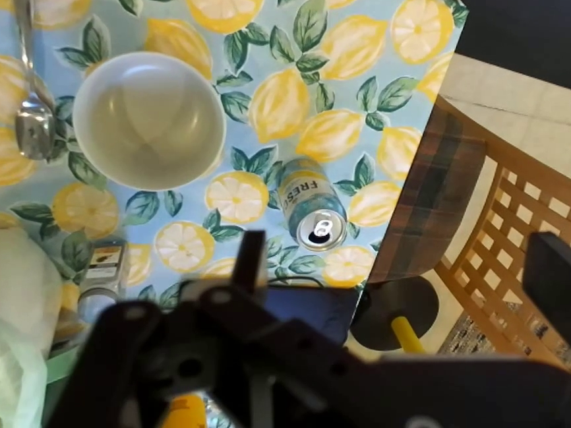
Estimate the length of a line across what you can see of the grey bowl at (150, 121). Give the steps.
True size ≈ 14.4 cm
Edge pixels: (74, 127), (224, 115)
Size in pixels = √((224 − 74)² + (127 − 115)²) = 150 px
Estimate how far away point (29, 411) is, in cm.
39.8
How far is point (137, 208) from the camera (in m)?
0.59
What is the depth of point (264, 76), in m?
0.55
